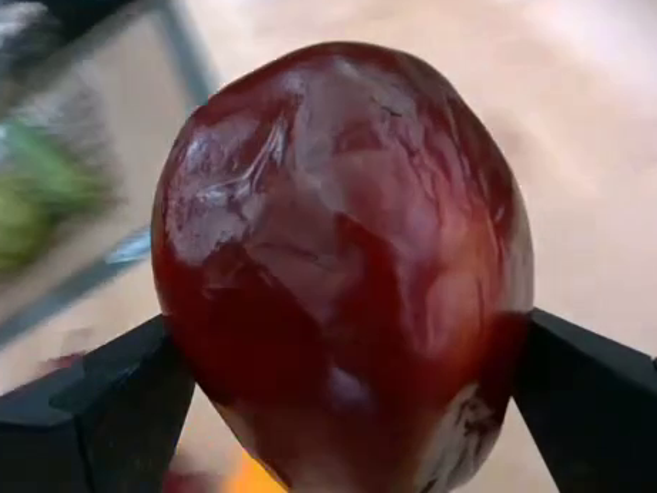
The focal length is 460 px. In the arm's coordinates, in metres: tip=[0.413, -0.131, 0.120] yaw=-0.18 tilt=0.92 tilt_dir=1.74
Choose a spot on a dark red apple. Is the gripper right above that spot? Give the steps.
Dark red apple: at (345, 255)
Where the gripper would land: (345, 317)
Offset right in the picture: about 0.015 m
Offset up in the picture: about -0.005 m, ignoring height (the point only appears above the landing spot because of the viewpoint)
Picture right, in the arm's axes = (cos(yaw), sin(yaw)) = (cos(-0.18), sin(-0.18)) = (0.984, -0.179)
Picture up, in the arm's axes = (-sin(yaw), cos(yaw)) = (0.179, 0.984)
Move = offset right * picture right + offset up * picture up = 0.015 * (0.984, -0.179) + (-0.005) * (0.179, 0.984) = (0.014, -0.008) m
Target = tip + move = (0.413, -0.131) + (0.014, -0.008) = (0.427, -0.139) m
Distance to move = sqrt(0.014^2 + (-0.008)^2) = 0.016 m
Lined up (within 0.02 m)? 0.016 < 0.02, so yes
